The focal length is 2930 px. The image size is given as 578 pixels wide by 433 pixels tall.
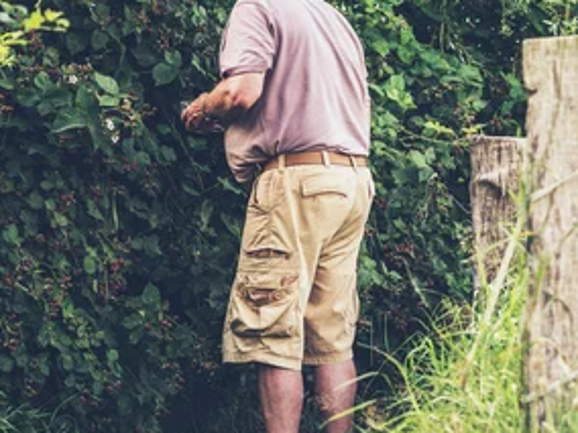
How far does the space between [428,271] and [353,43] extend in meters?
1.88

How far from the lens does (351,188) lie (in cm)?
1188

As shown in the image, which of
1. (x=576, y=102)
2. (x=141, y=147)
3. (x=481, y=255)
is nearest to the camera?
(x=576, y=102)

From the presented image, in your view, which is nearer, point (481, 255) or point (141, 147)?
point (481, 255)

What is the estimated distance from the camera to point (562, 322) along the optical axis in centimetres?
835

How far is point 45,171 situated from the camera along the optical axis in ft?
39.8

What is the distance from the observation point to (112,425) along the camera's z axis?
12.7 metres

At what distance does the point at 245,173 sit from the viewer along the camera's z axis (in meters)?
12.0

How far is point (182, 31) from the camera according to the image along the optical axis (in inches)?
489

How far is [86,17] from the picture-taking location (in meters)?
12.2

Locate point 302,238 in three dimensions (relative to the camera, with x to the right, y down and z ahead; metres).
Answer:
(0.05, 0.09, 11.80)

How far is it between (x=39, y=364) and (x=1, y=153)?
89 centimetres

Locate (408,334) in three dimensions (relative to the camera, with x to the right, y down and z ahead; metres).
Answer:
(0.56, 0.56, 13.90)

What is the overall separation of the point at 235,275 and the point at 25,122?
1334 mm

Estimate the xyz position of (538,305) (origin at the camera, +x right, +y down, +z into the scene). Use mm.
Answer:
(716, 257, 8427)

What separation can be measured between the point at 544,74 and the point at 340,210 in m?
3.45

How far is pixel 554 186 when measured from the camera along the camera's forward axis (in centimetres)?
837

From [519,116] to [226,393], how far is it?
92.9 inches

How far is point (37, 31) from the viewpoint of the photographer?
12065 millimetres

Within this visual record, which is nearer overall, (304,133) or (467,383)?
(467,383)

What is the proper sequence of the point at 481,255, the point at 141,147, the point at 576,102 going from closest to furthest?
1. the point at 576,102
2. the point at 481,255
3. the point at 141,147

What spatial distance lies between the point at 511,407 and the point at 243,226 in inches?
170
